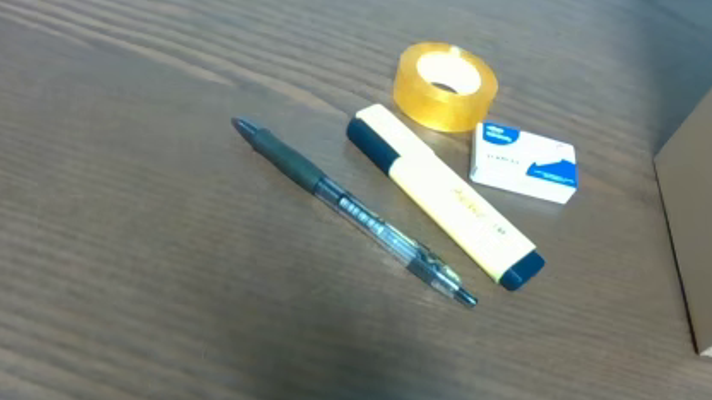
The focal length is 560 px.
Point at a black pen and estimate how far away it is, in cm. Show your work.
Pixel: (300, 170)
Opposite edges: (235, 118), (475, 303)
Size in pixels = sqrt((475 - 235)**2 + (303 - 118)**2) = 303 px
Real size ~ 14.4 cm
Depth = focal length * real size / size in pixels = 560 * 14.4 / 303 = 26.6 cm
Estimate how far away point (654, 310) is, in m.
0.27
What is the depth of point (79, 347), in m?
0.20
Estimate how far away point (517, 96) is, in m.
0.34
